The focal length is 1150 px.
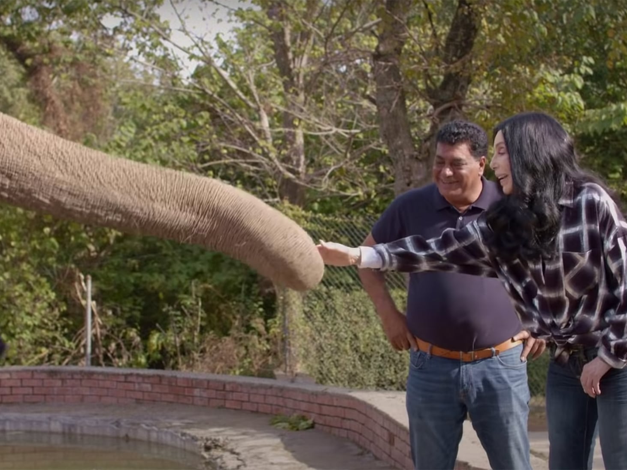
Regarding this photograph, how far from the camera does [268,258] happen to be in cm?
297

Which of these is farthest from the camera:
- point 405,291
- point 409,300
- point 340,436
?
point 405,291

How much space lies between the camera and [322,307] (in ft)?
37.6

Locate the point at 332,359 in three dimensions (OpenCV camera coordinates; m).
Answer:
(0.19, 1.23, 11.38)

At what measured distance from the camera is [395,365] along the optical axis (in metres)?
11.3

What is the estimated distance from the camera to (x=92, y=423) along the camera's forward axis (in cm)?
1054

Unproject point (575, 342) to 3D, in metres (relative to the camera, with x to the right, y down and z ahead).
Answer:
(0.85, 0.35, 3.73)

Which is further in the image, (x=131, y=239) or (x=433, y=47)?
(x=131, y=239)

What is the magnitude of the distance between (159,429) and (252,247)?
7441mm

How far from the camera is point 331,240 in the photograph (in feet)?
36.5

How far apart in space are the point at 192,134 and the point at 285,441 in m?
8.36

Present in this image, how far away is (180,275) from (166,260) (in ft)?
1.57

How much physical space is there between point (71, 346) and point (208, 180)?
11.8 meters

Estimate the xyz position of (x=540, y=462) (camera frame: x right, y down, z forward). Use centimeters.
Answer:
(124, 124, 627)

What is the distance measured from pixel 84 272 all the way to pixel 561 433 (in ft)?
39.1

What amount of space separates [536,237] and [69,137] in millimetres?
13385

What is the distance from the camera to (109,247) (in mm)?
15362

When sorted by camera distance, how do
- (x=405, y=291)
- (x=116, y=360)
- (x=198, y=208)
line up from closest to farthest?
1. (x=198, y=208)
2. (x=405, y=291)
3. (x=116, y=360)

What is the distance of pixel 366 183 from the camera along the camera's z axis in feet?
52.4

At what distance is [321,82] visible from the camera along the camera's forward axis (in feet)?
53.4

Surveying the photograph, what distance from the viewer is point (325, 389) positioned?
970 cm

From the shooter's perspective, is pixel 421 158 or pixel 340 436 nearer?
pixel 340 436

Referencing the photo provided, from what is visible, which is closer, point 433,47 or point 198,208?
point 198,208
